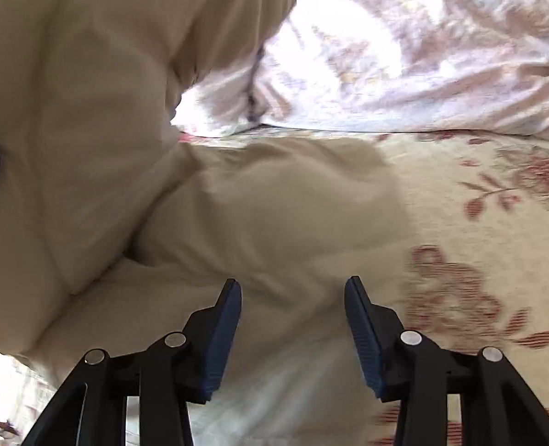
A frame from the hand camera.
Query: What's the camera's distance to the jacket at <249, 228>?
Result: 6.0 in
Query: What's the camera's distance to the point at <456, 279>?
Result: 7.2 in
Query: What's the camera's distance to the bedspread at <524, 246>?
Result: 7.1 in
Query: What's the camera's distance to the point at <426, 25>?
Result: 10.2 in
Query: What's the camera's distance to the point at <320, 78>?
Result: 14.2 in
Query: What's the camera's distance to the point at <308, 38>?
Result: 13.5 in
